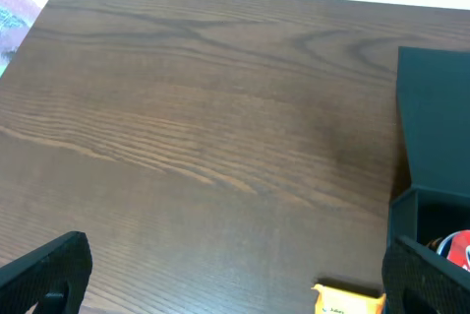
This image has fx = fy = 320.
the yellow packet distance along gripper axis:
15.7 cm
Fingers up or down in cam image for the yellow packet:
Down
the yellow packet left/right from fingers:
11.1 cm right
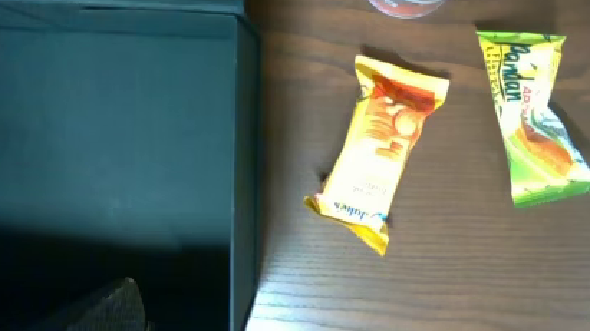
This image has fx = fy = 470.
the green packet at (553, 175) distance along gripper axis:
20.0 cm
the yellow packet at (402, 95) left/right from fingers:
2.5 cm right
